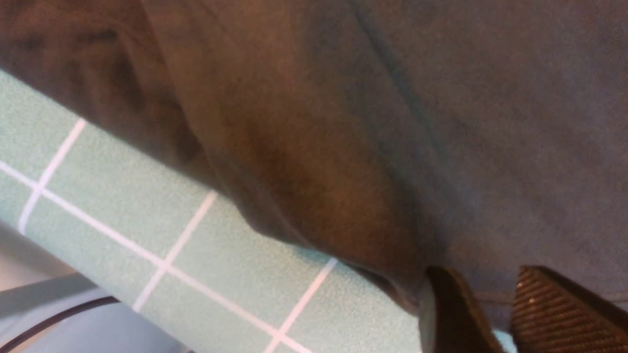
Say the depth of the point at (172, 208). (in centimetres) Close to 16.1 centimeters.
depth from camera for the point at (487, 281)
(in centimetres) Around 15.8 centimeters.
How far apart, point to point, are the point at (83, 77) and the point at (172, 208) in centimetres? It comes to 5.0 centimeters.
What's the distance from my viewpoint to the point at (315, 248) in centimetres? Somewhere near 14.8 centimeters.
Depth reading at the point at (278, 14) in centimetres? I'd estimate 13.8 centimeters.
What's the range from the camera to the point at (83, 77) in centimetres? Estimated at 14.3 centimeters.
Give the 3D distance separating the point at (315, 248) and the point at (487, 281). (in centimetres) 6.2 centimeters
